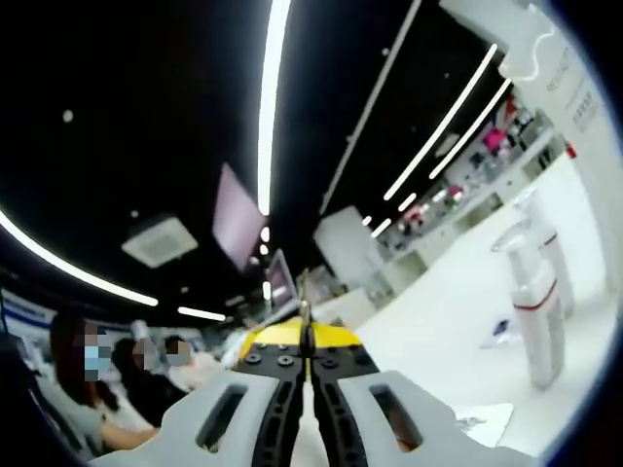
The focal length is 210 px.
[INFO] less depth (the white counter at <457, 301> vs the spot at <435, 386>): The spot at <435, 386>
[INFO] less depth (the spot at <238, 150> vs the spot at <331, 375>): The spot at <331, 375>
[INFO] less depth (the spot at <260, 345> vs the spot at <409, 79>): The spot at <260, 345>
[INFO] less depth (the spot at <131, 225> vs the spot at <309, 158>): The spot at <131, 225>
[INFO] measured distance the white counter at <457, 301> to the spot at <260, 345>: 39.6 centimetres
